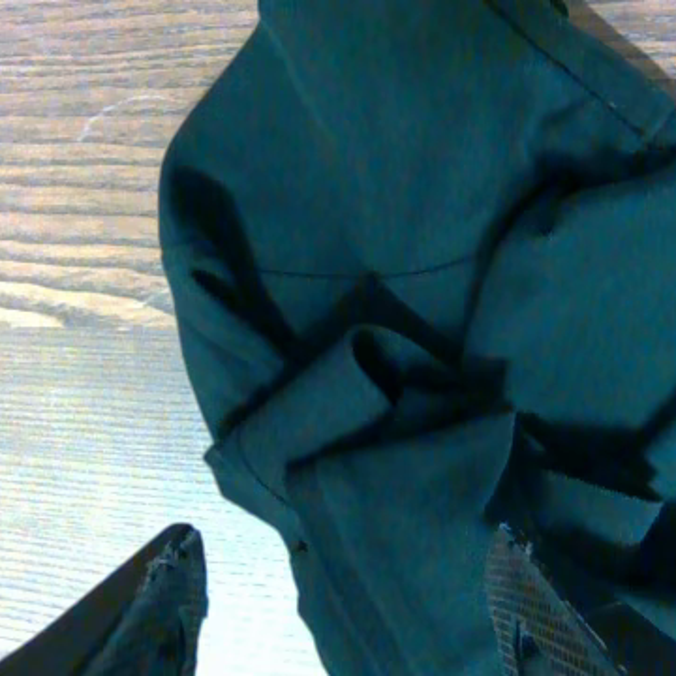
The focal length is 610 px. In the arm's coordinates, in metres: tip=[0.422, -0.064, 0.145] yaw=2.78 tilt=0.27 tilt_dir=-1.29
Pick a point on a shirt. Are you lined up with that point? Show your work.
Shirt: pixel (382, 376)
Going straight down, the gripper lands at: (406, 343)
Offset right in the image ≈ -0.008 m
Offset up in the image ≈ -0.012 m
Image right, in the arm's axes = (cos(yaw), sin(yaw)) = (cos(2.78), sin(2.78)) = (-0.935, 0.354)
Image up, in the arm's axes = (-sin(yaw), cos(yaw)) = (-0.354, -0.935)
Move = offset right * image right + offset up * image up = -0.008 * (-0.935, 0.354) + (-0.012) * (-0.354, -0.935) = (0.012, 0.008) m
Target = tip + move = (0.422, -0.064) + (0.012, 0.008) = (0.434, -0.056) m
Distance to move = sqrt(0.012^2 + 0.008^2) = 0.014 m
Lined up (within 0.02 m)? 0.014 < 0.02, so yes
